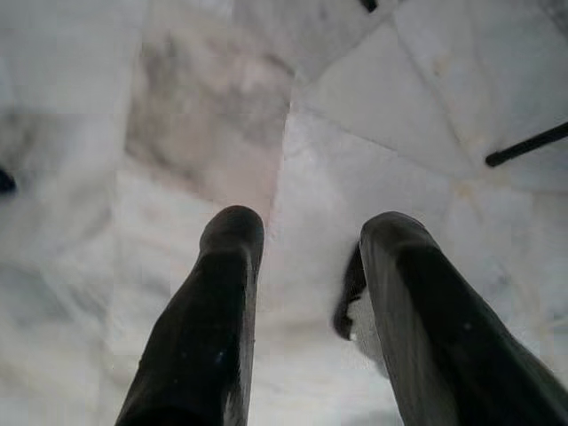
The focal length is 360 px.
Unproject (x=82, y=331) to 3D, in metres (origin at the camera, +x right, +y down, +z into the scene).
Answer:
(-0.409, 0.234, 0.709)

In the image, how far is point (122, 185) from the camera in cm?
70.0

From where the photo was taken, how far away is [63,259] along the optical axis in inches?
27.99

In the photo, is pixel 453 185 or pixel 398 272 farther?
pixel 453 185

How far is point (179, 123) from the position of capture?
690 millimetres

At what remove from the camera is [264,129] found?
67.6 centimetres

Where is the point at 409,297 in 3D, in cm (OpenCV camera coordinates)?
(2.3, 1.6, 6.8)

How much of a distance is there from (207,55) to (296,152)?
10.06 inches

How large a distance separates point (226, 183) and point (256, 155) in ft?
0.253

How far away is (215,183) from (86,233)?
278 millimetres

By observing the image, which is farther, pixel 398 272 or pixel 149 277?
pixel 149 277

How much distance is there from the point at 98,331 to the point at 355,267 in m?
0.519

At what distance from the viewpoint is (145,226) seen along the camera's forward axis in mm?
695

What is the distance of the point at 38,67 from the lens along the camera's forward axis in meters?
0.777

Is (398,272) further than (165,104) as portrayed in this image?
No

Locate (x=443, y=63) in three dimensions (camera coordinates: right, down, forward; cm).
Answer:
(28.5, -27.6, 65.6)

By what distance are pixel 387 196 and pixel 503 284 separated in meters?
0.264

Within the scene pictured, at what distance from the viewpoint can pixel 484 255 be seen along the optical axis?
2.132 ft

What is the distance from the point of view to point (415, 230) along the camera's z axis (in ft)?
0.304

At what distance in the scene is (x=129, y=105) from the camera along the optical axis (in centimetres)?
70.3

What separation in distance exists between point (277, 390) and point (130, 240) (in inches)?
15.81
